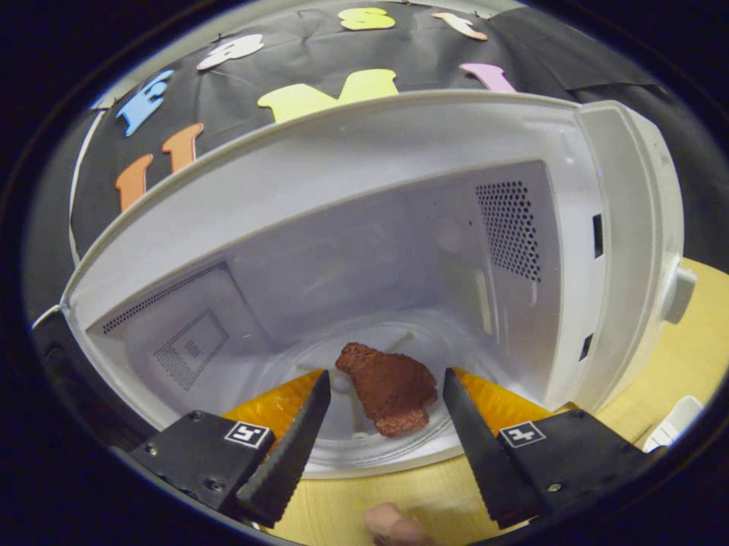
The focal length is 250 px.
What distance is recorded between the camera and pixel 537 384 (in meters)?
0.13

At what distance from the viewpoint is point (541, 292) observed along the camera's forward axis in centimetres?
11.0

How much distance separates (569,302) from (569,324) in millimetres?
17

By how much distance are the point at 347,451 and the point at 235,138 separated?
0.65 meters

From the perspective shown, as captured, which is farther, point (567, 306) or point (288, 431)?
point (567, 306)

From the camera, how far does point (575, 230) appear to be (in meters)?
0.08

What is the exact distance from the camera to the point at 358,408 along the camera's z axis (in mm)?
187

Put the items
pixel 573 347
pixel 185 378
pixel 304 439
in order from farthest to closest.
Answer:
pixel 185 378
pixel 573 347
pixel 304 439

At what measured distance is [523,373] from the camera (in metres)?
0.14

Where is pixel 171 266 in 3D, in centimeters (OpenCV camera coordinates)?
(-7.9, -0.4, 7.7)

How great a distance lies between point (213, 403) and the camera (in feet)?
0.57

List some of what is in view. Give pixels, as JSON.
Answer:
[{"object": "glass turntable", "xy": [377, 439]}]

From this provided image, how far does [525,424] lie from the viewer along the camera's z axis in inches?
2.28

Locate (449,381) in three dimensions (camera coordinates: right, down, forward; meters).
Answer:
(0.053, 0.078, 0.132)

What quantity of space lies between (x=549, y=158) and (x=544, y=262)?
0.06 metres

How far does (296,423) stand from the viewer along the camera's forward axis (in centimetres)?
8.2

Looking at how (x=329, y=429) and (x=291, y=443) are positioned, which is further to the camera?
(x=329, y=429)
